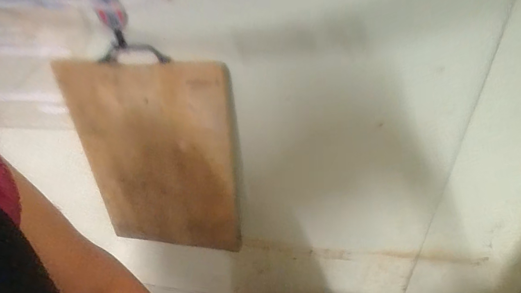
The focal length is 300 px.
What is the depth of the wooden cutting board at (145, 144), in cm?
54.6
